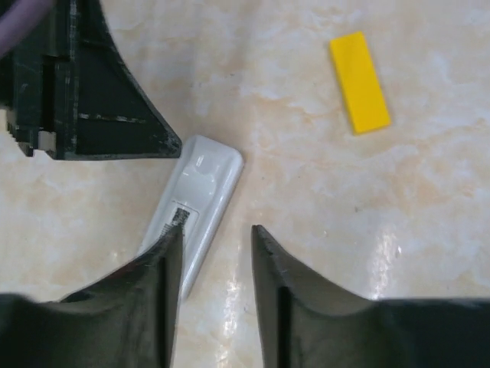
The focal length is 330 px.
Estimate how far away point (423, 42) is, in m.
0.251
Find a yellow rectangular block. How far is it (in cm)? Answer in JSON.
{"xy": [358, 82], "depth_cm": 24.4}
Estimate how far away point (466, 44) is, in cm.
24.5
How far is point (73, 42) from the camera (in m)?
0.161
